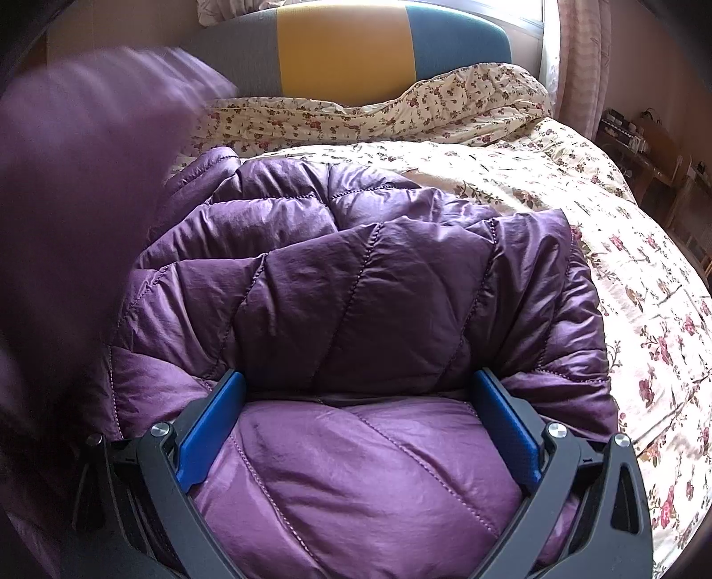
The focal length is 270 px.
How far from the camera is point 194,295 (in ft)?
0.35

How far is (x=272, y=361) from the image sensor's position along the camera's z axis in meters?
0.10

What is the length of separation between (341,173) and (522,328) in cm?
13.9

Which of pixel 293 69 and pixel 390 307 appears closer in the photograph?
pixel 390 307

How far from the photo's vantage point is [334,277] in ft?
0.33

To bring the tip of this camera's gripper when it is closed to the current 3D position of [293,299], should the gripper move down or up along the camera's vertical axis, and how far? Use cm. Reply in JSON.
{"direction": "up", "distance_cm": 3.6}

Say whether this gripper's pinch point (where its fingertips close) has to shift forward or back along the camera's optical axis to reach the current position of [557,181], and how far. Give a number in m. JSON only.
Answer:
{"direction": "forward", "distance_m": 0.175}

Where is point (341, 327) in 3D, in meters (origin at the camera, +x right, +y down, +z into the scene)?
(-0.004, 0.011, 0.100)

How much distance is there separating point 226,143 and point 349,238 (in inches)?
30.21

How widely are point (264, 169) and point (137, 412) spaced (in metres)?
0.16

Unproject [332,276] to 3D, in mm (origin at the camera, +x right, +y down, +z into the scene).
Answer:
(-8, -8, 102)

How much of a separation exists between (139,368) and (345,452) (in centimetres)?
8.9

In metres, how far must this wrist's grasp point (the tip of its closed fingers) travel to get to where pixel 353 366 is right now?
0.03

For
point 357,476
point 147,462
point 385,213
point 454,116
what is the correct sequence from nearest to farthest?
point 147,462
point 357,476
point 385,213
point 454,116

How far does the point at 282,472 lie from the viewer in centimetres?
6.7

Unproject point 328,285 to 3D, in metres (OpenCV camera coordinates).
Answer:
(-0.009, -0.005, 0.101)

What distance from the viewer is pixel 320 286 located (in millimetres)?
102

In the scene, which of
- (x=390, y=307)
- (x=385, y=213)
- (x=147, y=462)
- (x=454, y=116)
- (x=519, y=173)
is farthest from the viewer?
(x=454, y=116)

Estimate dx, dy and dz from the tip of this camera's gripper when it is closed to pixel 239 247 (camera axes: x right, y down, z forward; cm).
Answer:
(-6.0, -6.2, 0.2)

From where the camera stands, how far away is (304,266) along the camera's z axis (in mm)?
105

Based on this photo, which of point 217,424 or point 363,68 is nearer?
point 217,424

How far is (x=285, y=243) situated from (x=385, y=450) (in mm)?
101

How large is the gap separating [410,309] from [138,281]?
0.13 meters

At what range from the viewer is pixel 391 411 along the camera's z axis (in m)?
0.09

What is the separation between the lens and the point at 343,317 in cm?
9.9

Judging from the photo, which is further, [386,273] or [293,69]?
[293,69]

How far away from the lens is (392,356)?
9.9 cm
